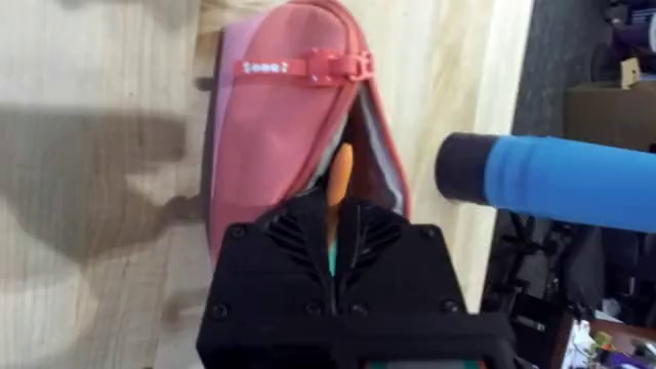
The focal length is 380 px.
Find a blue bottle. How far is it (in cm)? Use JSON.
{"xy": [574, 183], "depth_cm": 30.0}
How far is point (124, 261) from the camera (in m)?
0.220
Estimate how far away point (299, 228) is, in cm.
16.6
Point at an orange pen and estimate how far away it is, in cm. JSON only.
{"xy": [340, 185], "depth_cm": 20.3}
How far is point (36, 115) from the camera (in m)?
0.186
